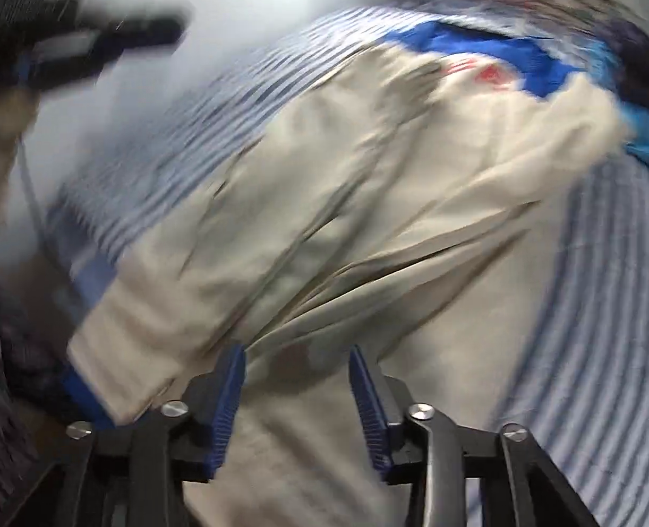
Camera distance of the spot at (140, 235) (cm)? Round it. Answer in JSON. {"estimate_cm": 29}
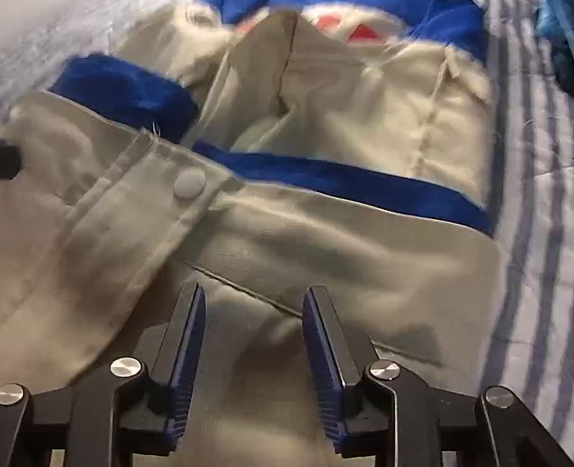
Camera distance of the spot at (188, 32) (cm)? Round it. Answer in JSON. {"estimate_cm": 23}
